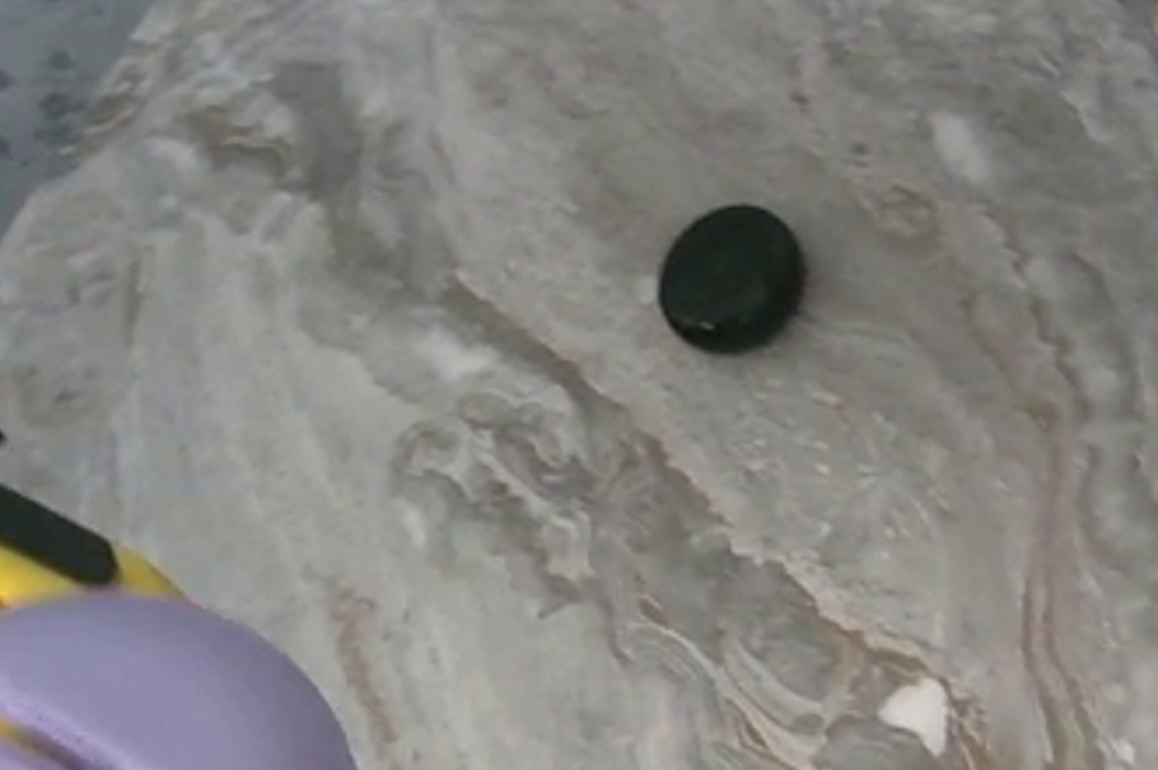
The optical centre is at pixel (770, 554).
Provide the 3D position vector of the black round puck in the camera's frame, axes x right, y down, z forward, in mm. (-11, -86, 427)
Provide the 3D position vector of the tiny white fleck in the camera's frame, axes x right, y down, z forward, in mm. (40, 45, 380)
